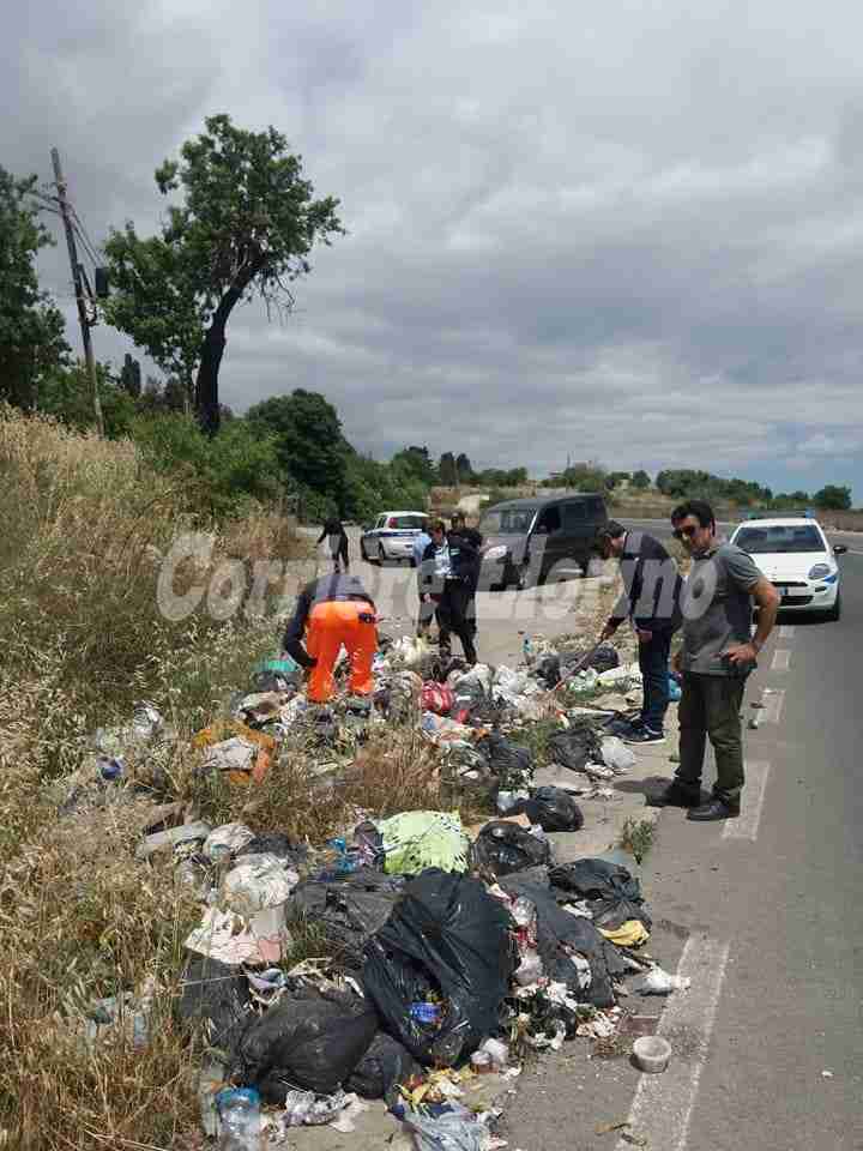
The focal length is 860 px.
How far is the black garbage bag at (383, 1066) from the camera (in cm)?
294.7
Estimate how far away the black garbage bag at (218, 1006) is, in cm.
305.3
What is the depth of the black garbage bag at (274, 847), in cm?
421.1
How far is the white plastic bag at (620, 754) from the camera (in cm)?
647.7
